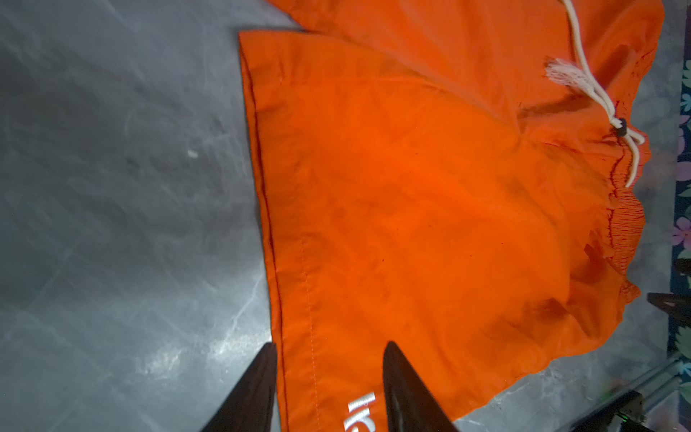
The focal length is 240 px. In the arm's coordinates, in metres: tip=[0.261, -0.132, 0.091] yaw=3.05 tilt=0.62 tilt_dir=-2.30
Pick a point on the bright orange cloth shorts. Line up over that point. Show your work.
Bright orange cloth shorts: at (452, 215)
Going straight down, the gripper lands at: (284, 299)
Offset right in the picture: about 0.152 m
Offset up in the picture: about 0.056 m
Picture right, in the arm's axes = (cos(yaw), sin(yaw)) = (cos(3.05), sin(3.05)) = (-0.996, 0.091)
Picture up, in the arm's axes = (-sin(yaw), cos(yaw)) = (-0.091, -0.996)
Move = offset right * picture right + offset up * picture up = 0.152 * (-0.996, 0.091) + 0.056 * (-0.091, -0.996) = (-0.156, -0.042) m
New position = tip + move = (0.261, -0.132) + (-0.156, -0.042) = (0.105, -0.174) m
Length of the move = sqrt((-0.156)^2 + (-0.042)^2) = 0.162 m
Lined up to begin with (within 0.02 m)? 0.162 >= 0.02, so no
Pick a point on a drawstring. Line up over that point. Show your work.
Drawstring: at (565, 74)
Going straight down, the gripper lands at: (284, 299)
Offset right in the picture: about 0.327 m
Offset up in the picture: about 0.213 m
Picture right, in the arm's axes = (cos(yaw), sin(yaw)) = (cos(3.05), sin(3.05)) = (-0.996, 0.091)
Picture up, in the arm's axes = (-sin(yaw), cos(yaw)) = (-0.091, -0.996)
Move = offset right * picture right + offset up * picture up = 0.327 * (-0.996, 0.091) + 0.213 * (-0.091, -0.996) = (-0.345, -0.182) m
New position = tip + move = (0.261, -0.132) + (-0.345, -0.182) = (-0.084, -0.314) m
Length of the move = sqrt((-0.345)^2 + (-0.182)^2) = 0.390 m
Lined up to begin with (within 0.02 m)? 0.390 >= 0.02, so no
